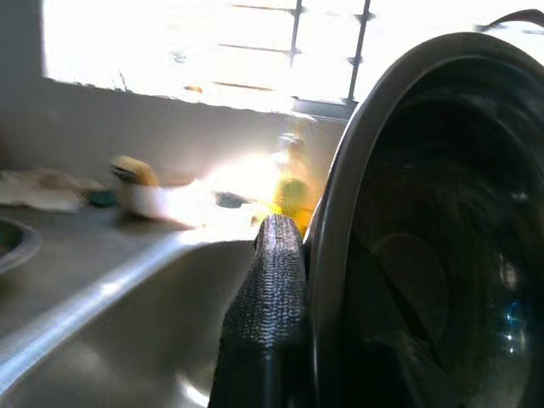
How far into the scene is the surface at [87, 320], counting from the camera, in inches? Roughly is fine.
11 inches.
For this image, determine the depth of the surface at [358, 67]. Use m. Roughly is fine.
0.64 meters.
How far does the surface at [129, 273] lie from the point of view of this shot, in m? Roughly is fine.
0.35 meters.
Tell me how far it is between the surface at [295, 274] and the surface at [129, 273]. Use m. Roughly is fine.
0.33 meters.
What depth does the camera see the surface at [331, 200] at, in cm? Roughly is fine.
7 centimeters.
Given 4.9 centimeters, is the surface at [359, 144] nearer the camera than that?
No.
